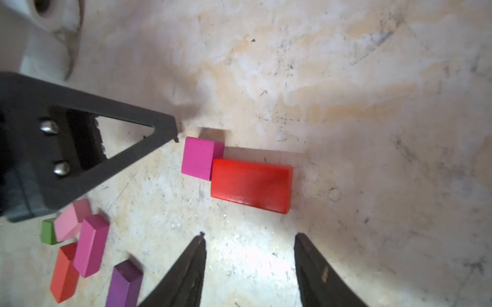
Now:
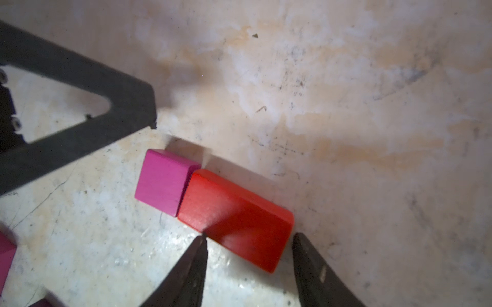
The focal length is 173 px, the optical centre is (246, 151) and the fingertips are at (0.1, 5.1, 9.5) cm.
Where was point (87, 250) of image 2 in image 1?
[153, 220]
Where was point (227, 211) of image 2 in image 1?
[243, 178]
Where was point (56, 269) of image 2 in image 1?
[134, 237]
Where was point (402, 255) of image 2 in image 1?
[394, 190]
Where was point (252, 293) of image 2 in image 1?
[272, 238]
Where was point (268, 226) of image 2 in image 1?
[276, 182]
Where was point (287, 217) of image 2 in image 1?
[288, 169]
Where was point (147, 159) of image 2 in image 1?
[186, 145]
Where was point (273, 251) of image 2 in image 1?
[283, 198]
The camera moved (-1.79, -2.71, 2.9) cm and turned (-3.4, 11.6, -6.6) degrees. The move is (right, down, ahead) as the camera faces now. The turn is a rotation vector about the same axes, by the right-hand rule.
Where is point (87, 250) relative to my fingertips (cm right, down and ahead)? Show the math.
Match in image 1: (153, 220)
Lens distortion: small
Corrected for the turn = (153, 220) rotated by (3.4, -11.6, 6.6) degrees = (96, 203)
Shift in y = 203 - 250 = -47 px
Pixels from centre = 203 - 151 = 52 px
Depth = (focal length * move down - pixels from centre * move ahead) / shift = (173 * (-2.71) - 52 * 2.9) / (-47) = (-468.83 - 150.8) / (-47) = -619.63 / (-47) = 13.2 cm
Right of the camera ≈ -12.2 cm
Down from the camera ≈ 7.1 cm
Offset = (right, down, depth) - fingertips = (-12.2, 7.1, 13.2) - (0.1, 5.1, 9.5) = (-12.3, 2.0, 3.7) cm
Would the fingertips close on that exact spot? no
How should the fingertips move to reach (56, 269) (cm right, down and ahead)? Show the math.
Match in image 1: (134, 237)
Lens distortion: small
Corrected for the turn = (134, 237) rotated by (3.4, -11.6, 6.6) degrees = (70, 221)
Shift in y = 221 - 269 = -48 px
Pixels from centre = 221 - 151 = 70 px
Depth = (focal length * move down - pixels from centre * move ahead) / shift = (173 * (-2.71) - 70 * 2.9) / (-48) = (-468.83 - 203) / (-48) = -671.83 / (-48) = 14.0 cm
Right of the camera ≈ -15.5 cm
Down from the camera ≈ 8.9 cm
Offset = (right, down, depth) - fingertips = (-15.5, 8.9, 14.0) - (0.1, 5.1, 9.5) = (-15.6, 3.8, 4.5) cm
Would the fingertips close on that exact spot? no
